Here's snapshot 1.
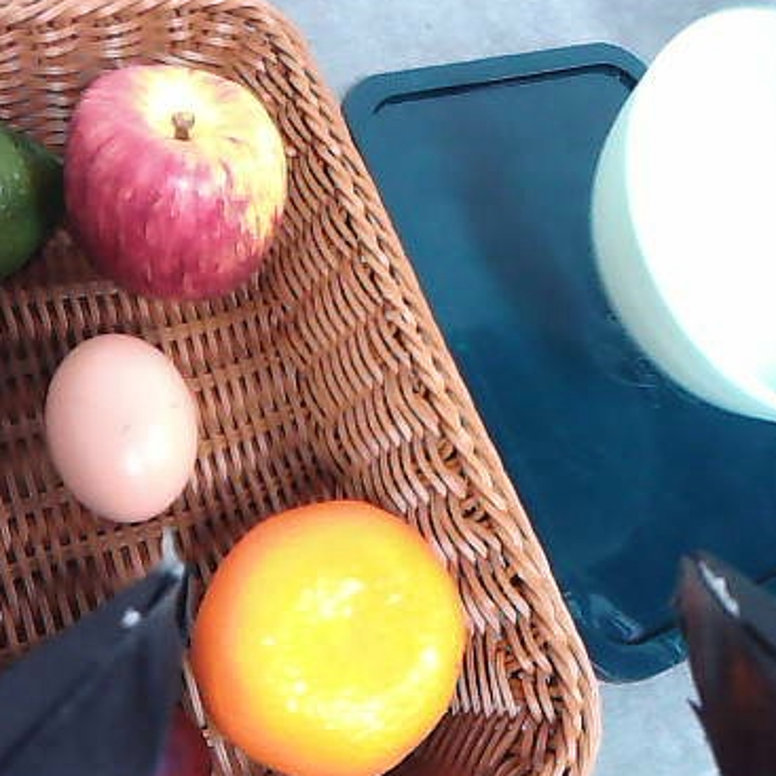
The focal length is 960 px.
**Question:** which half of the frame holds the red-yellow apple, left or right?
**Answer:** left

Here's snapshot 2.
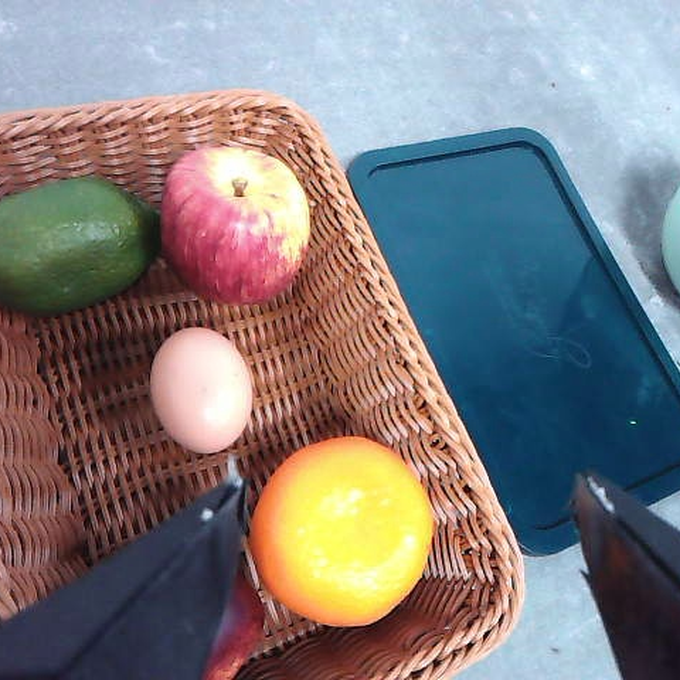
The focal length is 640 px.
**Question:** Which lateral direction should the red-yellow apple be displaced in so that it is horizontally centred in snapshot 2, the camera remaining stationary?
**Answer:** right

